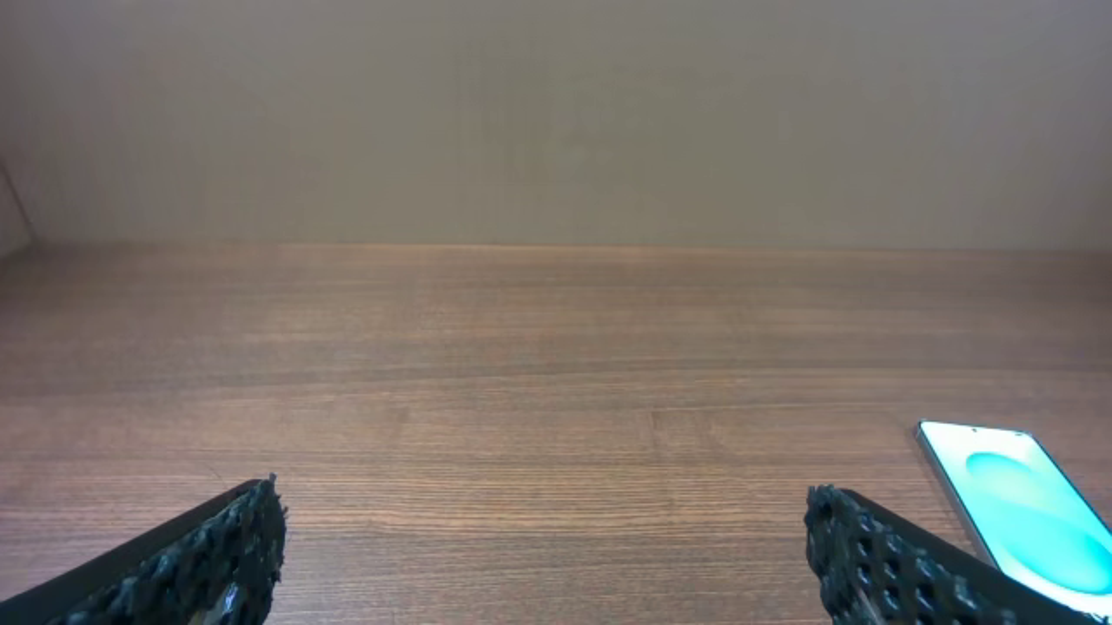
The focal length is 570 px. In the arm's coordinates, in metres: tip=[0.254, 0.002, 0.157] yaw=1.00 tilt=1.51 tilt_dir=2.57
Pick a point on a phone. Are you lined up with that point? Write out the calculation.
Phone: pixel (1039, 532)
Going straight down, the gripper lands: below the picture
Gap right in the picture ~ 0.259 m
Gap up in the picture ~ 0.137 m
Picture right, in the arm's axes = (cos(yaw), sin(yaw)) = (cos(1.00), sin(1.00)) = (0.540, 0.841)
Picture up, in the arm's axes = (-sin(yaw), cos(yaw)) = (-0.841, 0.540)
Move = gap right * picture right + gap up * picture up = 0.259 * (0.540, 0.841) + 0.137 * (-0.841, 0.540) = (0.025, 0.292) m
Goal = tip + move = (0.254, 0.002) + (0.025, 0.292) = (0.279, 0.294) m
Length of the move = sqrt(0.025**2 + 0.292**2) = 0.293 m
Lined up (within 0.02 m)? 0.293 >= 0.02, so no
